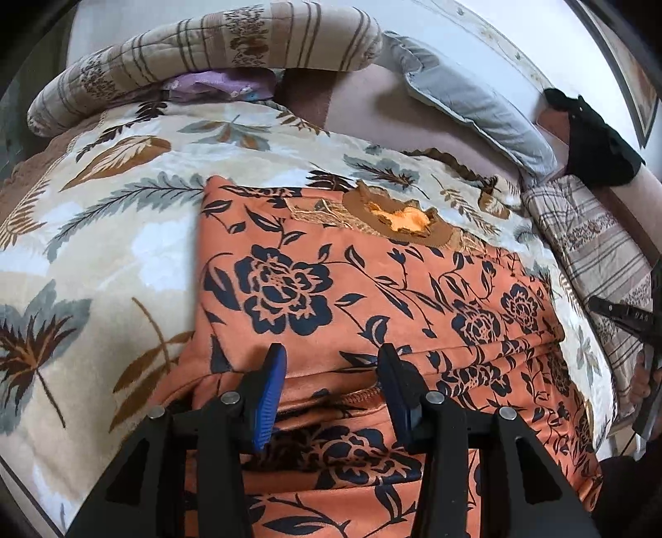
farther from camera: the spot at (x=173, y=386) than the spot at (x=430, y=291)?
No

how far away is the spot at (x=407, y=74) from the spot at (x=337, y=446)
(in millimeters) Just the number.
581

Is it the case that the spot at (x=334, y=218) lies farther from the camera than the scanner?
Scanner not visible

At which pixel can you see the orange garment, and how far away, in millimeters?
(x=372, y=290), 185mm

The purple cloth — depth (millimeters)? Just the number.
297

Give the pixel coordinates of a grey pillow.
(x=468, y=108)

